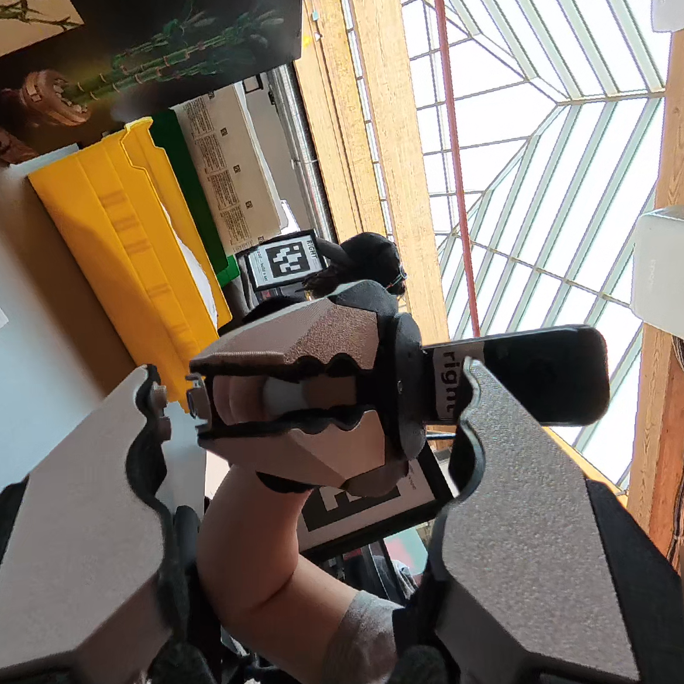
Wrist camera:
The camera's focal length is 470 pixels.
### What's the depth to the spot at pixel (350, 359)?
A. 28.3 cm
B. 18.1 cm
B. 18.1 cm

### Quick one: depth of the spot at pixel (638, 300)?
A. 253.5 cm
B. 407.4 cm
C. 157.8 cm
D. 98.2 cm
A. 253.5 cm

### Find the distance between the spot at pixel (389, 625) and the camera.
A. 98.1 cm
B. 63.3 cm
C. 40.8 cm
C. 40.8 cm

### Give me the direct distance from the spot at pixel (8, 6) to the spot at pixel (389, 625).
A. 52.0 cm
B. 24.8 cm
C. 11.8 cm
D. 5.6 cm
A. 52.0 cm

### Need depth of the spot at pixel (578, 35) from the camera.
A. 1085.1 cm
B. 527.2 cm
B. 527.2 cm

